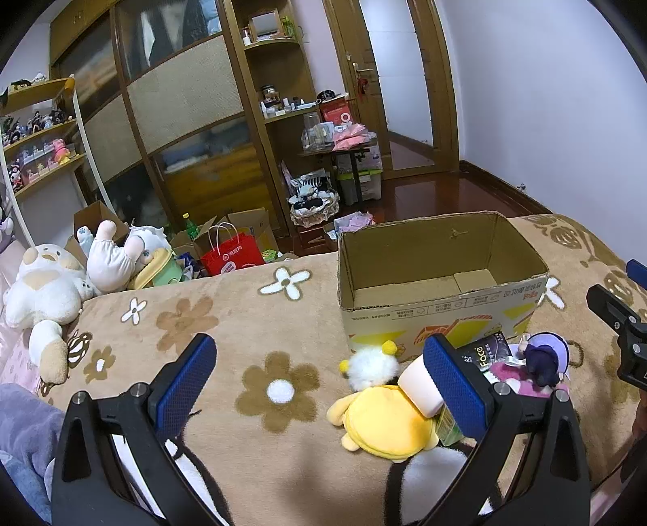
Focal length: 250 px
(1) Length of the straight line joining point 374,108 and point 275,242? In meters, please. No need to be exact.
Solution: 1.25 meters
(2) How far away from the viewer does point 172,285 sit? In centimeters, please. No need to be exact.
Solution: 53 centimeters
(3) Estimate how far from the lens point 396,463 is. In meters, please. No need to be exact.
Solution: 0.18 meters
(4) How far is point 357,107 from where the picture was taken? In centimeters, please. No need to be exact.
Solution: 155 centimeters
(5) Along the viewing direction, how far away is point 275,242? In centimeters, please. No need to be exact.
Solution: 131 centimeters
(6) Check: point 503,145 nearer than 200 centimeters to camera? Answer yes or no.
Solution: yes
